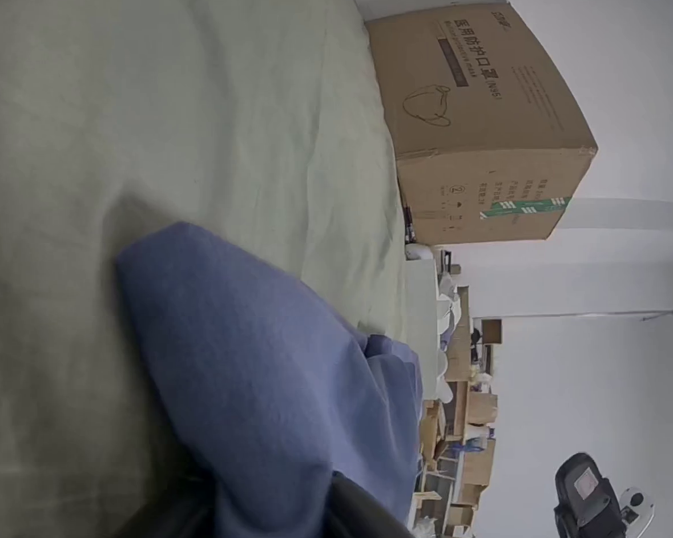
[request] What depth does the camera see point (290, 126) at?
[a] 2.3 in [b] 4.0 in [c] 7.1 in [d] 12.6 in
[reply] [c] 7.1 in
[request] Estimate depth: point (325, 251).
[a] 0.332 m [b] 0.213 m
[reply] [b] 0.213 m
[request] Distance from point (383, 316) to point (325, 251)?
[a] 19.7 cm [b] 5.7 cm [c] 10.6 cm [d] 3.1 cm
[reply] [a] 19.7 cm
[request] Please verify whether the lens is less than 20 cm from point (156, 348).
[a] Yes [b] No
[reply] [a] Yes
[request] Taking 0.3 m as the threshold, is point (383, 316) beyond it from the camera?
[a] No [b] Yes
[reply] [b] Yes
